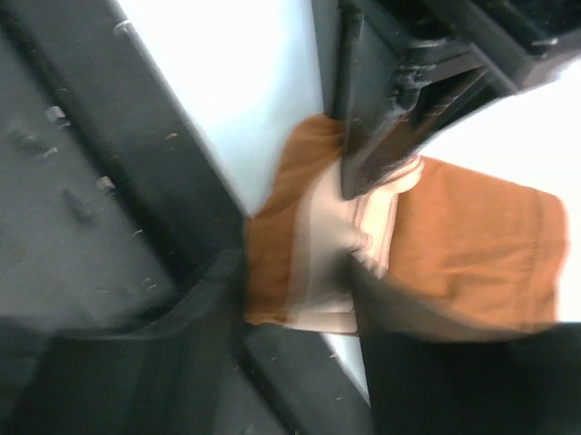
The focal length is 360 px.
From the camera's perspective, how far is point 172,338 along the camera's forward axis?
6.6 centimetres

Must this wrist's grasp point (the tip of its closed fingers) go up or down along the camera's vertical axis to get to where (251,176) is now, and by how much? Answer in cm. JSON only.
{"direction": "up", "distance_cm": 3.5}

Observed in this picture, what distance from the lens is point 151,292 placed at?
144 mm

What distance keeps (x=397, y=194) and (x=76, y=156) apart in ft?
0.44

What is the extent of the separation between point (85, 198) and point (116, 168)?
18mm

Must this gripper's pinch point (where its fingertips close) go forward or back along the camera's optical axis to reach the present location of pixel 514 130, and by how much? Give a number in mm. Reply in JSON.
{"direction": "forward", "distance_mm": 51}

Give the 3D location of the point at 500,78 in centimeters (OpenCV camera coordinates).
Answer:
(3.6, -2.4, 6.0)

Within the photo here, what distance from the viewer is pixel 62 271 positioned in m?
0.13

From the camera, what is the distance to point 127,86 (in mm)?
143

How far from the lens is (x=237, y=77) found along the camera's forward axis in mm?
153

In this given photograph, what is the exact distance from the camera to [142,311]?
5.65 inches

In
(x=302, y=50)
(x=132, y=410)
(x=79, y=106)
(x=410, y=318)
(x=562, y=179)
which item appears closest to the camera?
(x=132, y=410)

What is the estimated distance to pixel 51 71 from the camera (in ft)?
0.45

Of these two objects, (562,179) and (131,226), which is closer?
(131,226)

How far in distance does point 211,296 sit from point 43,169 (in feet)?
0.28

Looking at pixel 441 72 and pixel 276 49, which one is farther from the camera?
pixel 276 49

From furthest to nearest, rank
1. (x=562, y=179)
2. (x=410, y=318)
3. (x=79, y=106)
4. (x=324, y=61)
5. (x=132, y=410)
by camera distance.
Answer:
(x=562, y=179), (x=79, y=106), (x=324, y=61), (x=410, y=318), (x=132, y=410)

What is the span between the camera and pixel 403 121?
0.11 m

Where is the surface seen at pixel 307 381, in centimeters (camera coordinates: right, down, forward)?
(0.8, 8.0, 17.3)

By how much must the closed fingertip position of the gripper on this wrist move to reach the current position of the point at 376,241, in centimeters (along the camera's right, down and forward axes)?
(3.9, -0.6, 1.1)

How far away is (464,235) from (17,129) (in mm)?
188

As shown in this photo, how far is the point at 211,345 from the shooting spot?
93mm

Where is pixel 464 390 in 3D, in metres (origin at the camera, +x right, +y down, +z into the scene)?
(0.023, 0.023, 0.048)

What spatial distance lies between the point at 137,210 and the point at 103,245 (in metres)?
0.02

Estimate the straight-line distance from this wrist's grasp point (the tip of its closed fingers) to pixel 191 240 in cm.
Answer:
4.4

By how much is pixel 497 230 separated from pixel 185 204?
0.474 ft
